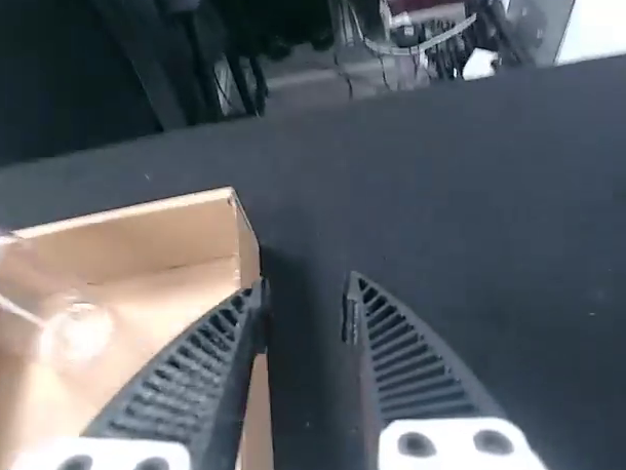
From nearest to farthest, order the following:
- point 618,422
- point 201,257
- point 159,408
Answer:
point 159,408 → point 618,422 → point 201,257

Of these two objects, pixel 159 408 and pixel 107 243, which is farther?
pixel 107 243

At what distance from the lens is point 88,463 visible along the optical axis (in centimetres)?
7.6

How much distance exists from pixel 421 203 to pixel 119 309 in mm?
178

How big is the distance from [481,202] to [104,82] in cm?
48.2

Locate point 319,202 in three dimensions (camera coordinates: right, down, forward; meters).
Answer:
(0.004, -0.019, 0.275)

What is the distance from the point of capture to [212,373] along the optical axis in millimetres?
99

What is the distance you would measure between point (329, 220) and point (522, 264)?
10.3 cm

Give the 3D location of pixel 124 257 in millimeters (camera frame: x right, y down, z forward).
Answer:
(-100, 12, 248)

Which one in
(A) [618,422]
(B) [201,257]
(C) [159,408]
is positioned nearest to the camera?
(C) [159,408]

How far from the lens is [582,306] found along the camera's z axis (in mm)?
215

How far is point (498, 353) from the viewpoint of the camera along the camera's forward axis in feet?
0.689

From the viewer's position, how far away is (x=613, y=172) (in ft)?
0.826

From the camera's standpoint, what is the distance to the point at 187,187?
30.2cm

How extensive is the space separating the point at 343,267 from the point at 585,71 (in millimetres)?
204

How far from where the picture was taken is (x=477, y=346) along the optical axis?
21.3 centimetres

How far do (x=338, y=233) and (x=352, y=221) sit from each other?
0.037 ft

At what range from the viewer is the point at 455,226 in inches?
9.85

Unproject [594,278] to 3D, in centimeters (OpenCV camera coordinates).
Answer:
(13.3, 2.1, 22.1)

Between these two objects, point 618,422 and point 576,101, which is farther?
point 576,101

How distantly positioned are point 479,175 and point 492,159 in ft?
0.047

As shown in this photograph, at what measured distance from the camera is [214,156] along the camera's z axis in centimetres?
31.3
